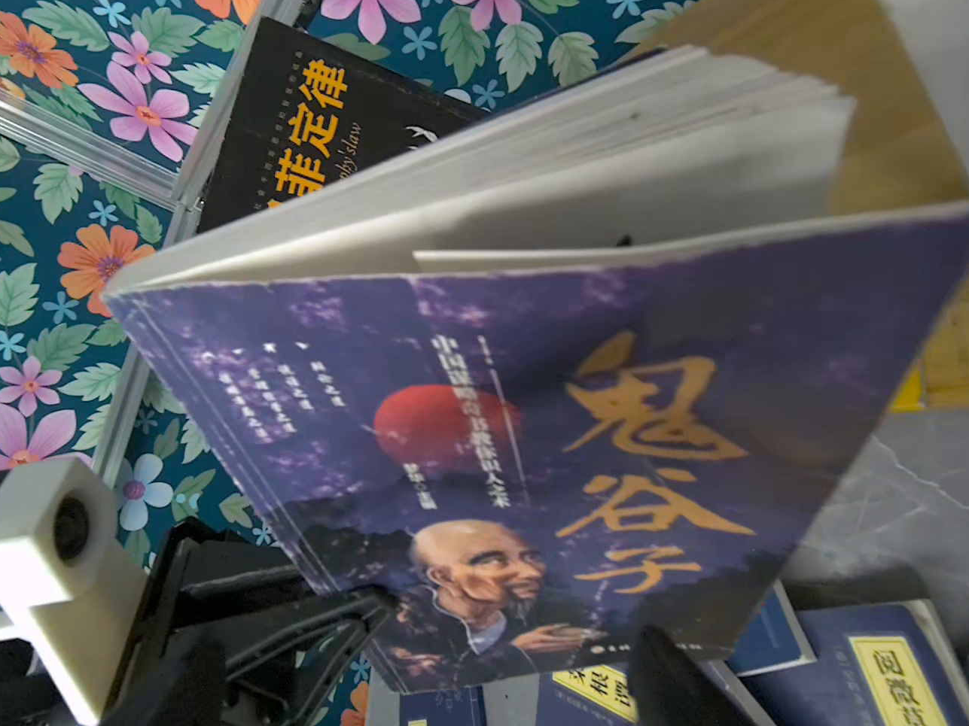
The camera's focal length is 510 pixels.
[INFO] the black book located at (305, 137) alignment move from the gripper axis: left: 6.7 centimeters, then up: 6.6 centimeters
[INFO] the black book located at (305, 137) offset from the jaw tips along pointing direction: 27.2 centimeters
